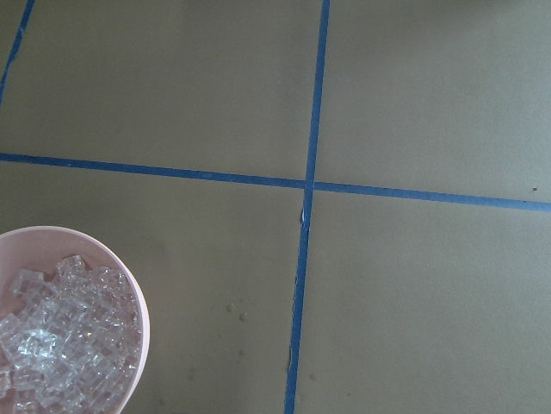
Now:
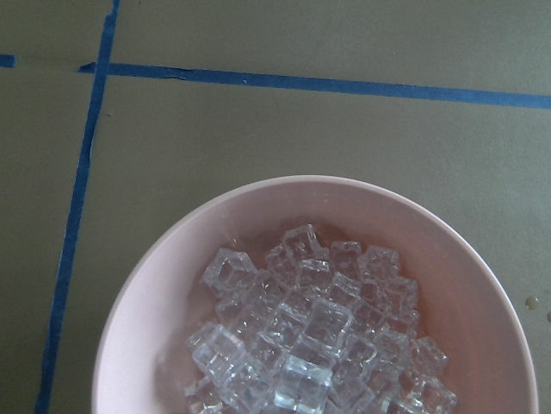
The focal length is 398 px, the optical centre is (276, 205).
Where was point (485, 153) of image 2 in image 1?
[213, 211]
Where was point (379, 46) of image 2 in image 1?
[156, 143]
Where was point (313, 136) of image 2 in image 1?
[107, 199]
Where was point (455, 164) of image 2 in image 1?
[194, 218]
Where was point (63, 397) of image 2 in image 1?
out of view
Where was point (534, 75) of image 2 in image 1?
[250, 162]
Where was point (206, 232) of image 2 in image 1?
out of view
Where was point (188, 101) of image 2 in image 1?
[32, 176]
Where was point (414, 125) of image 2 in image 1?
[171, 193]
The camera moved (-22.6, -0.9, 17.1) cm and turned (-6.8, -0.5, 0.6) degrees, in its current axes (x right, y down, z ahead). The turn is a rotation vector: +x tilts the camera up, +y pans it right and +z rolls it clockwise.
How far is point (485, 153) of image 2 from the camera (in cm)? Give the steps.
In image 1: (213, 211)
Lens distortion: small
With the camera's turn undone = (213, 211) rotated by (6.8, 0.5, -0.6) degrees = (216, 164)
Parallax in x = 216 - 485 = -269 px
Pixels from centre = 216 - 276 = -60 px
Depth = (focal length × move right - pixels from centre × move ahead) / parallax = (398 × (-22.6) - (-60) × 17.1) / (-269) = (-8994.8 - (-1026)) / (-269) = -7968.8 / (-269) = 29.6 cm
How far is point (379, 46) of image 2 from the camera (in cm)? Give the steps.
In image 1: (156, 143)
Lens distortion: small
With the camera's turn undone = (156, 143) rotated by (6.8, 0.5, -0.6) degrees = (156, 95)
Parallax in x = 156 - 379 = -223 px
Pixels from centre = 156 - 276 = -120 px
Depth = (focal length × move right - pixels from centre × move ahead) / parallax = (398 × (-22.6) - (-120) × 17.1) / (-223) = (-8994.8 - (-2052)) / (-223) = -6942.8 / (-223) = 31.1 cm
